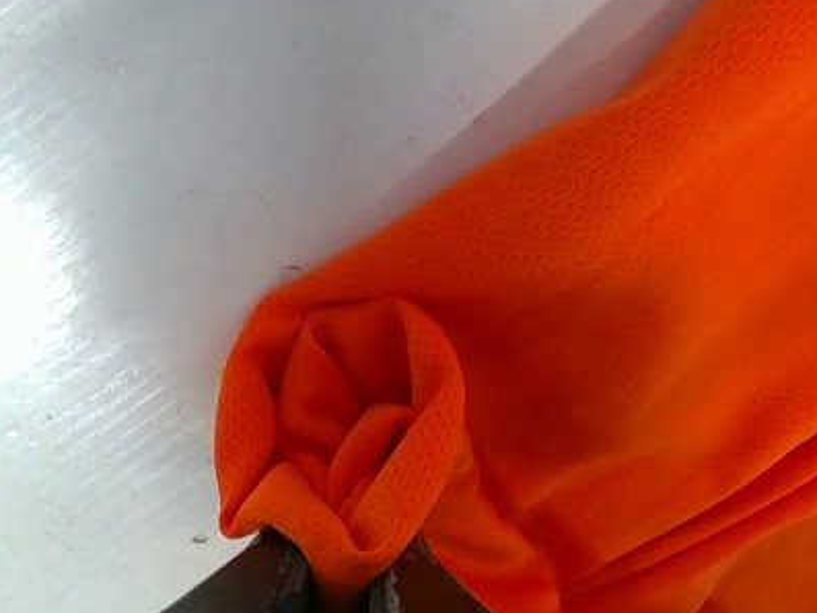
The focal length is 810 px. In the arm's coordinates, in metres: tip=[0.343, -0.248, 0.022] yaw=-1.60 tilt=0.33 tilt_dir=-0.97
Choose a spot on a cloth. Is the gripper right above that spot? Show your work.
Cloth: at (690, 377)
Where the gripper would land: (341, 456)
Gap right in the image ≈ 0.069 m
Gap up in the image ≈ 0.013 m
Image right, in the arm's axes = (cos(yaw), sin(yaw)) = (cos(-1.60), sin(-1.60)) = (-0.029, -1.000)
Image up, in the arm's axes = (-sin(yaw), cos(yaw)) = (1.000, -0.029)
Move = gap right · image right + gap up · image up = 0.069 · (-0.029, -1.000) + 0.013 · (1.000, -0.029) = (0.011, -0.069) m
New position = tip + move = (0.343, -0.248) + (0.011, -0.069) = (0.354, -0.317) m
Distance to move = √(0.011² + (-0.069)²) = 0.070 m
Lined up (within 0.02 m)? 0.070 ≥ 0.02, so no
